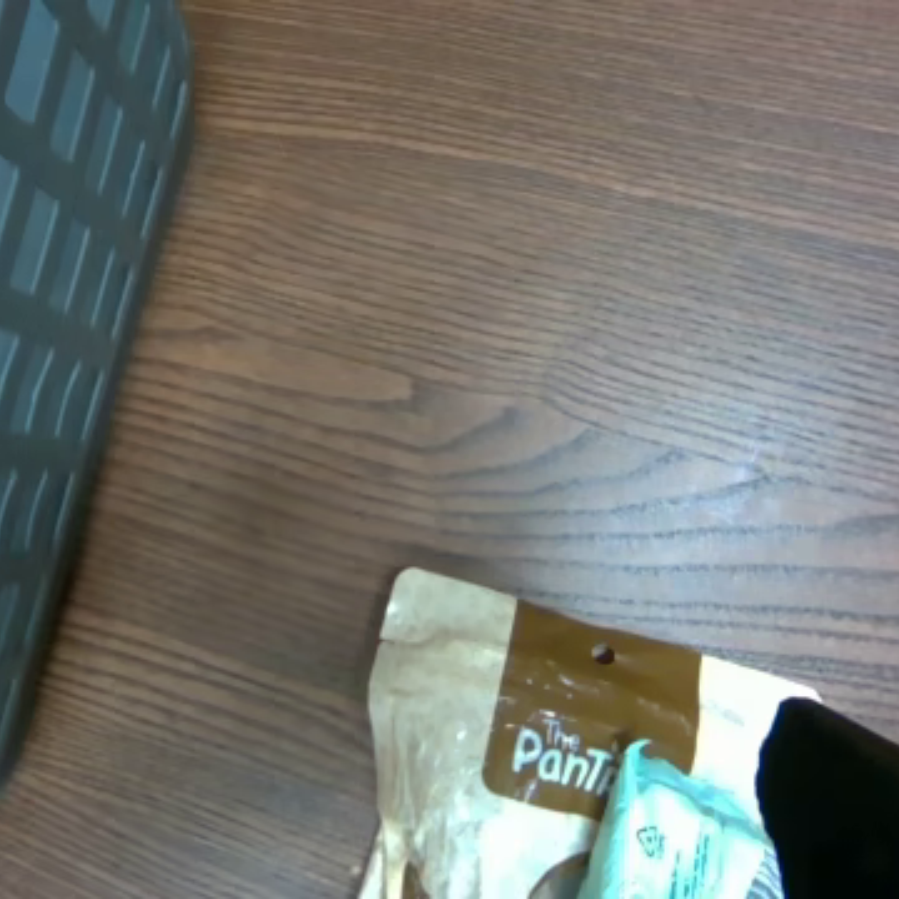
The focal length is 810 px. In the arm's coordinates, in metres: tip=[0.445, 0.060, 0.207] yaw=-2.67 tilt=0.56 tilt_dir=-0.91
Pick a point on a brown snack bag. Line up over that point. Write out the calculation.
Brown snack bag: pixel (518, 690)
Where the gripper would land: (417, 598)
Gap right in the image ≈ 0.034 m
Gap up in the image ≈ -0.028 m
Image right, in the arm's axes = (cos(yaw), sin(yaw)) = (cos(-2.67), sin(-2.67)) = (-0.891, -0.454)
Image up, in the arm's axes = (-sin(yaw), cos(yaw)) = (0.454, -0.891)
Move = gap right × image right + gap up × image up = 0.034 × (-0.891, -0.454) + (-0.028) × (0.454, -0.891) = (-0.043, 0.010) m
Target = tip + move = (0.445, 0.060) + (-0.043, 0.010) = (0.402, 0.070) m
Length of the move = √((-0.043)² + 0.010²) = 0.044 m
Lined up before the move (within 0.02 m)? 0.044 ≥ 0.02, so no
